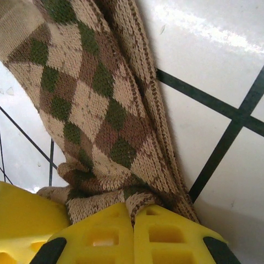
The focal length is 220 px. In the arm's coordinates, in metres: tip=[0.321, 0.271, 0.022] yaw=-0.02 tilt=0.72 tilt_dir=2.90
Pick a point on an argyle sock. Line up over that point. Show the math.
Argyle sock: pixel (90, 104)
Where the gripper would land: (154, 197)
Gap right in the image ≈ -0.029 m
Gap up in the image ≈ 0.043 m
Image right, in the arm's axes = (cos(yaw), sin(yaw)) = (cos(-0.02), sin(-0.02)) = (1.000, -0.020)
Image up, in the arm's axes = (-sin(yaw), cos(yaw)) = (0.020, 1.000)
Move = gap right · image right + gap up · image up = -0.029 · (1.000, -0.020) + 0.043 · (0.020, 1.000) = (-0.028, 0.044) m
Goal = tip + move = (0.321, 0.271) + (-0.028, 0.044) = (0.293, 0.315) m
Distance to move = √((-0.028)² + 0.044²) = 0.052 m
Lined up already (within 0.02 m)? 0.052 ≥ 0.02, so no
